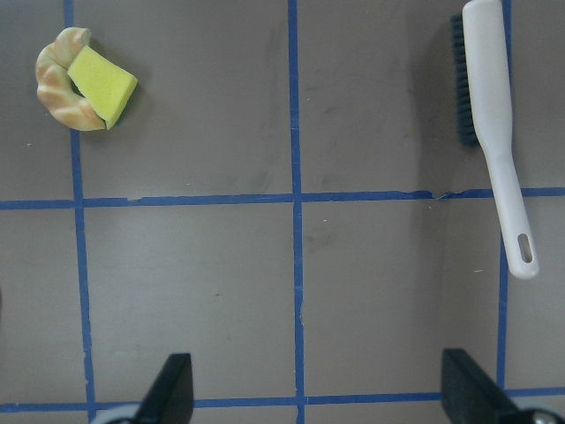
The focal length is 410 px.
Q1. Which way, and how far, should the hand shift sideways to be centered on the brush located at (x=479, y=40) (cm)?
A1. Right: 18.0 cm.

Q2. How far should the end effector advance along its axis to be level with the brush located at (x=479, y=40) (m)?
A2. 0.259 m.

